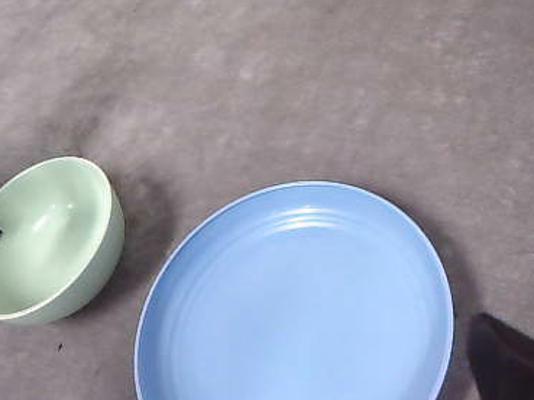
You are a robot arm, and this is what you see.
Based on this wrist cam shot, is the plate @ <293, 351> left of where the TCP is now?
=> no
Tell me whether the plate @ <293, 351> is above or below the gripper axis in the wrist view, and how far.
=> down by 0.171 m
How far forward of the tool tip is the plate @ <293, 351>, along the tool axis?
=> about 0.230 m
